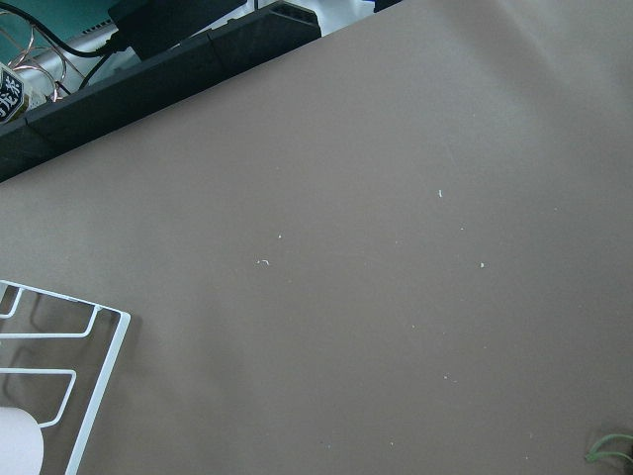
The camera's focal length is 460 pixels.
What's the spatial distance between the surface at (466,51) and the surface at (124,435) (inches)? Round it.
18 in
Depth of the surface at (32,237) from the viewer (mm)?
435 mm
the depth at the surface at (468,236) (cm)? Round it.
39 cm
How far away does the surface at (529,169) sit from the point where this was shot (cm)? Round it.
40 cm
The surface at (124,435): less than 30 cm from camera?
No
